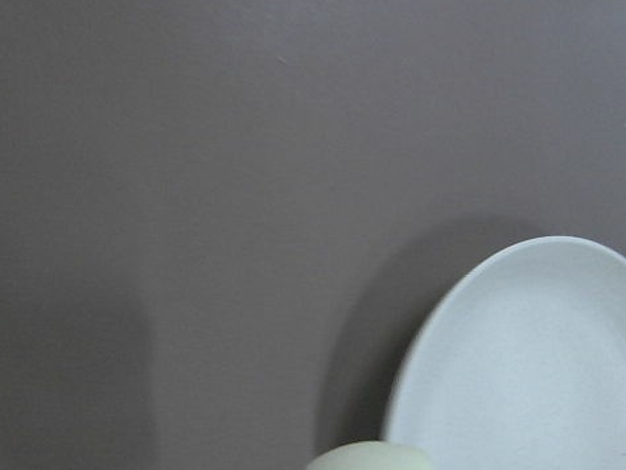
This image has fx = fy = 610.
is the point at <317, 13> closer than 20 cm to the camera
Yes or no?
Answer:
no
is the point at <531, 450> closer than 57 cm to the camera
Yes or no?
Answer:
yes
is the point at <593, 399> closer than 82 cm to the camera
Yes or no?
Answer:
yes
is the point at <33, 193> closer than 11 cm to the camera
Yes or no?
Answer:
no
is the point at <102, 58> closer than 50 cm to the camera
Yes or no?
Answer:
yes
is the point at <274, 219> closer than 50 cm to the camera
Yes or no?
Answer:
yes
